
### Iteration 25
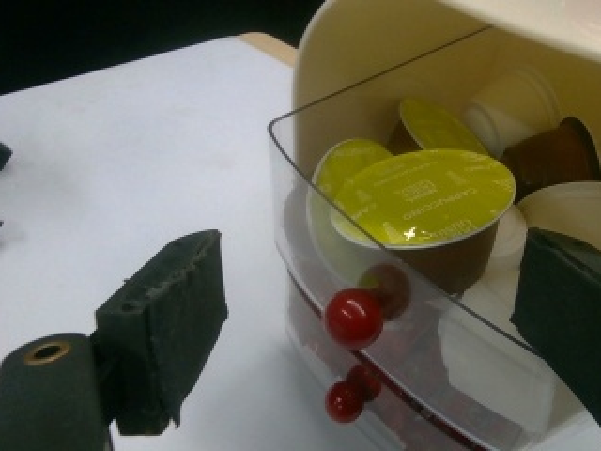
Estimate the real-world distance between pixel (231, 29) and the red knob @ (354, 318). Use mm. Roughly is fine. approx. 595 mm

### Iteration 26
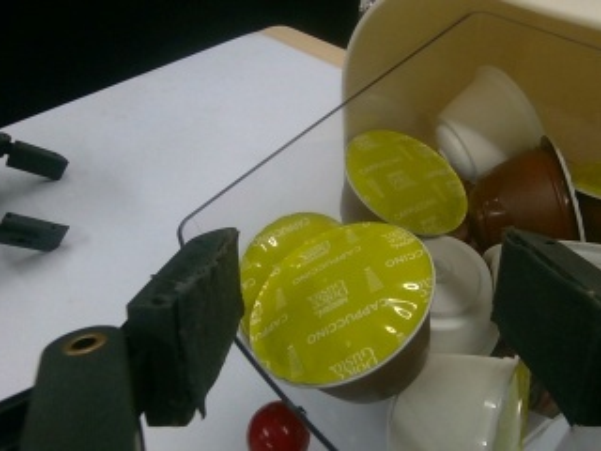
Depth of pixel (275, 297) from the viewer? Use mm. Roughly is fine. approx. 115 mm
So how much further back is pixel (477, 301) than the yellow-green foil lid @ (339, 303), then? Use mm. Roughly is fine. approx. 20 mm
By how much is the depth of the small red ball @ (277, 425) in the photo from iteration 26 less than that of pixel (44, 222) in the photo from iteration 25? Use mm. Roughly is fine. 208 mm
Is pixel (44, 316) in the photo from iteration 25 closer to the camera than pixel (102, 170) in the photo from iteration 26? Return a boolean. true

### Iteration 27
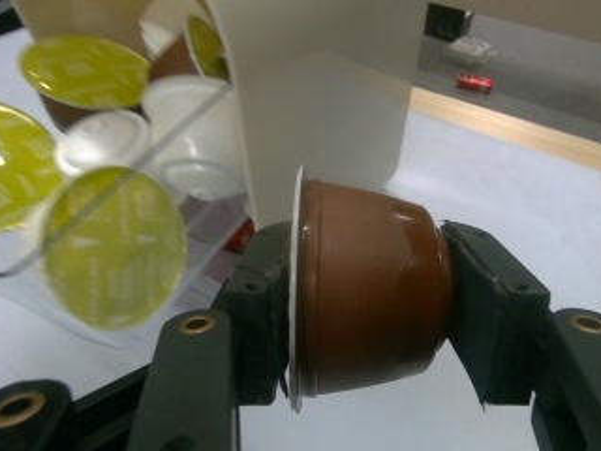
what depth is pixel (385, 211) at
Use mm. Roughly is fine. approx. 89 mm
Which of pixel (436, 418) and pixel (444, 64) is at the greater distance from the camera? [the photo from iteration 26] pixel (444, 64)
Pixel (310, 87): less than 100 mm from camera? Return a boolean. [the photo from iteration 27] false
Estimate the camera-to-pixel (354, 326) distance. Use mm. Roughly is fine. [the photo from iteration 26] approx. 100 mm
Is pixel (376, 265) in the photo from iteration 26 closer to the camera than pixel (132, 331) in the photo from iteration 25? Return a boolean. false
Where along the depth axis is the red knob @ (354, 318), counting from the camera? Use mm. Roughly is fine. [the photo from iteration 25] approx. 107 mm
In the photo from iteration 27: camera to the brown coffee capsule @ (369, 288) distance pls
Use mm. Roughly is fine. approx. 79 mm
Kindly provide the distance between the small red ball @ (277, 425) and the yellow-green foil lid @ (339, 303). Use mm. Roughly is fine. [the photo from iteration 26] approx. 36 mm
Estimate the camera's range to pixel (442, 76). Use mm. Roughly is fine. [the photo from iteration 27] approx. 1651 mm
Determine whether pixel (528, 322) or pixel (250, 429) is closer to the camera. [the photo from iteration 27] pixel (528, 322)
